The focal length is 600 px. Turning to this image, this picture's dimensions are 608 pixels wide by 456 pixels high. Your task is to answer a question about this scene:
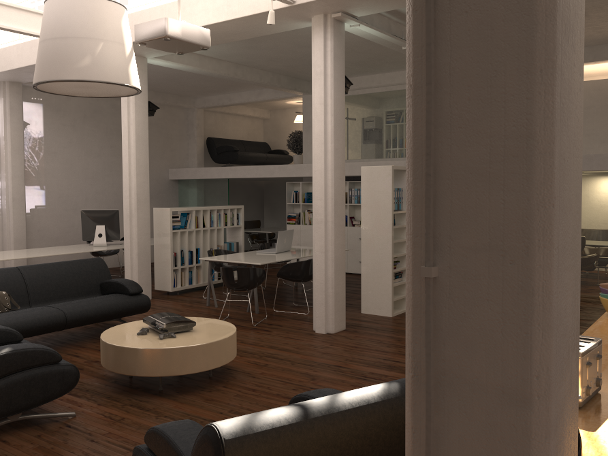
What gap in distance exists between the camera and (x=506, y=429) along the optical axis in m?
1.60

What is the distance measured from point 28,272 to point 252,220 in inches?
548

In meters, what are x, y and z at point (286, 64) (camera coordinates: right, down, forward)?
(-0.43, -3.98, 14.61)

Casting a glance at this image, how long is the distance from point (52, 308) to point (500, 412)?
8.29 meters

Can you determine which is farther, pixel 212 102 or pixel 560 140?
pixel 212 102

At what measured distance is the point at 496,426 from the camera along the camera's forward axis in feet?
5.29

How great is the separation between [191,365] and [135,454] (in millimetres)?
2693

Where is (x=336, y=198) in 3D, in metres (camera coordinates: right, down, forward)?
(0.52, -0.47, 9.53)

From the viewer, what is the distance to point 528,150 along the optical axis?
1522mm

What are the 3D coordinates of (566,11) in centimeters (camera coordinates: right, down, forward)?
(69, -57, 158)

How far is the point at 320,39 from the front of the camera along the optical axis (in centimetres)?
932

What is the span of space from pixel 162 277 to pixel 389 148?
6905 mm

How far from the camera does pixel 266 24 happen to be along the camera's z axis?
987cm

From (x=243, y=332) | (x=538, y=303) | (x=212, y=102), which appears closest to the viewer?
(x=538, y=303)

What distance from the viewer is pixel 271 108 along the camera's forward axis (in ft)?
74.2

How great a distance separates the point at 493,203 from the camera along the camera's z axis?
5.19 feet

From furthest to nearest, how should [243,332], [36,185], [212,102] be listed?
1. [212,102]
2. [36,185]
3. [243,332]

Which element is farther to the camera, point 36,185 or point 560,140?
point 36,185

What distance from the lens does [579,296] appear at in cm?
180

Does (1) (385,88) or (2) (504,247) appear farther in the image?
(1) (385,88)

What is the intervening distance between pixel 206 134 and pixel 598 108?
12463 mm

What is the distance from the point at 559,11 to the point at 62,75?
23.1ft

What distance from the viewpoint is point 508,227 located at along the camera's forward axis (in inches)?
61.5
